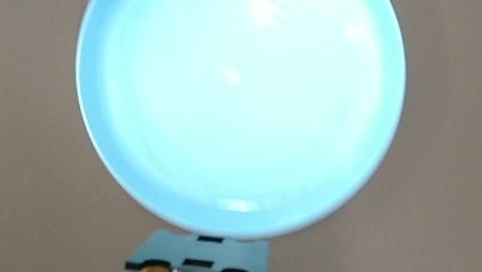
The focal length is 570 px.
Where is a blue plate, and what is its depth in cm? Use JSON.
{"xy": [240, 47], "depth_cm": 33.3}
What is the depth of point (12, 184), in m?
0.351
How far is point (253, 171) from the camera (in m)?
0.344
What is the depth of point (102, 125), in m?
0.332
